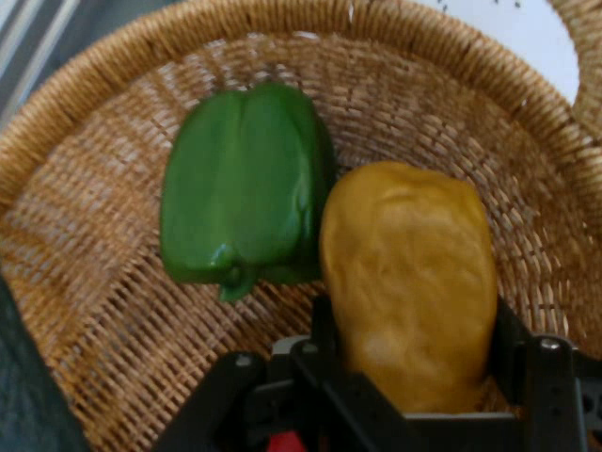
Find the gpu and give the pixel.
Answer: Gpu not visible.
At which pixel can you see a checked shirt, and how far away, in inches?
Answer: Not visible.
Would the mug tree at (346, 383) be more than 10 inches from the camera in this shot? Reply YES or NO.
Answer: No mug tree in this image.
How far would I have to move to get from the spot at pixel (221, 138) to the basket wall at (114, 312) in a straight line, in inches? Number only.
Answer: 5
